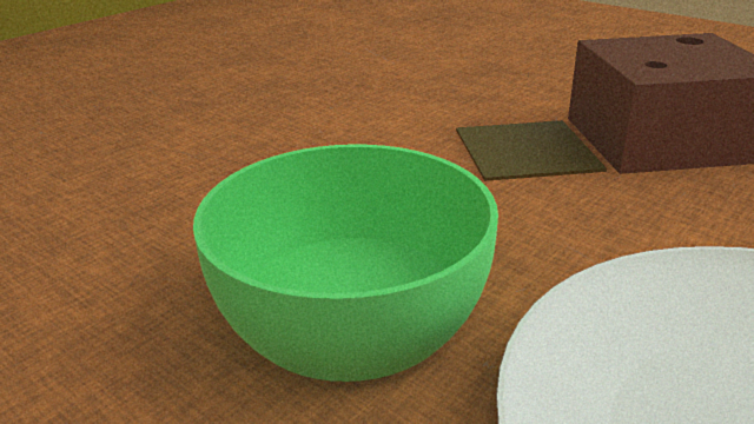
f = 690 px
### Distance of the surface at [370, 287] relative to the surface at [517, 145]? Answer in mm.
187 mm.

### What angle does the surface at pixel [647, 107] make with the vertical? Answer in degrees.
0 deg.

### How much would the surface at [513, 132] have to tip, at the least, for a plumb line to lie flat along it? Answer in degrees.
90 deg.

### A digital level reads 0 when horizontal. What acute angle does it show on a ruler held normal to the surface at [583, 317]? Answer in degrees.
63 deg.

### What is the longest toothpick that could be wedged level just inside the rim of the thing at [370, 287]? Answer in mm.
119 mm.

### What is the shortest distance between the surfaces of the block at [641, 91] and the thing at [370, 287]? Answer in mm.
142 mm.

